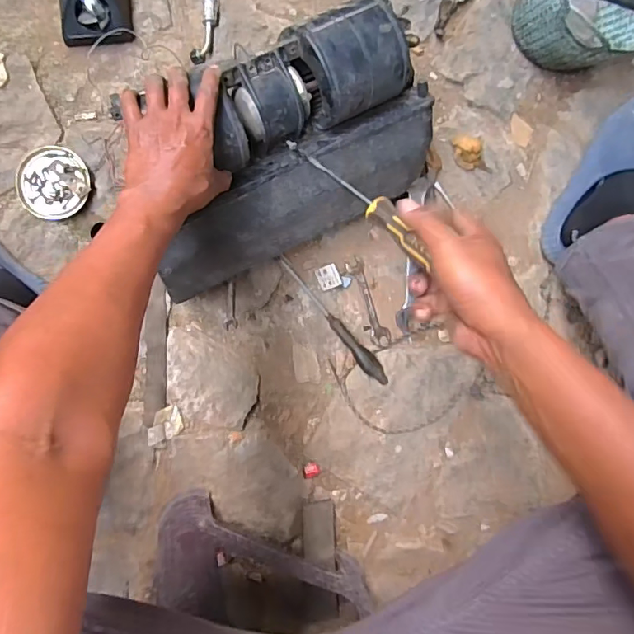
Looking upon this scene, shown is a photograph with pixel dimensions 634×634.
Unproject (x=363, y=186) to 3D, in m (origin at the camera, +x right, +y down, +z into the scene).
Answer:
(0.058, -0.173, 0.657)

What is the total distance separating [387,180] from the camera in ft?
2.244

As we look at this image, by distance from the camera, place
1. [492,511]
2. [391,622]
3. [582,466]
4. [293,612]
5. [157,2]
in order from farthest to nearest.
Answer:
[492,511], [293,612], [157,2], [391,622], [582,466]

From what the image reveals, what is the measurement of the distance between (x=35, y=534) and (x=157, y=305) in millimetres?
521

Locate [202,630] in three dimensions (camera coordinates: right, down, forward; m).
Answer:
(-0.088, 0.228, 0.398)

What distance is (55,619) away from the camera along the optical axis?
21.0cm

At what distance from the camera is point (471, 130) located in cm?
81.9

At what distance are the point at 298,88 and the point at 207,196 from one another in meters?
0.176

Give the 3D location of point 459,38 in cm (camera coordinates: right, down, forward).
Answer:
(22.7, -45.3, 80.2)

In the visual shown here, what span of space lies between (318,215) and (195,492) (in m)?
0.432

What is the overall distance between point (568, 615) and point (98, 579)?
1.930 feet

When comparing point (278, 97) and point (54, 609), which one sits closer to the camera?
point (54, 609)

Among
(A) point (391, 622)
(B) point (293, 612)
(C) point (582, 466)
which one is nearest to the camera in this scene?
(C) point (582, 466)

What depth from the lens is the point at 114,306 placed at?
318 millimetres

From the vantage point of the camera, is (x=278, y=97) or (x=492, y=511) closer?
(x=278, y=97)

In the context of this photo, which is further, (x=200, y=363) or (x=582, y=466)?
(x=200, y=363)

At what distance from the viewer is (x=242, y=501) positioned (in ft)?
2.509

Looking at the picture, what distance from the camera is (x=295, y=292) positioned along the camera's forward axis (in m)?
0.782

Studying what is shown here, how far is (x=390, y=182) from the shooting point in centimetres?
69.0

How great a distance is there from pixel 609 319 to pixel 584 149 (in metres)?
0.353

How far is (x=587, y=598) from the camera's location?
440mm

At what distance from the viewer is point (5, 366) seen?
0.840 ft

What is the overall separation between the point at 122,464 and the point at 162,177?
0.477 m
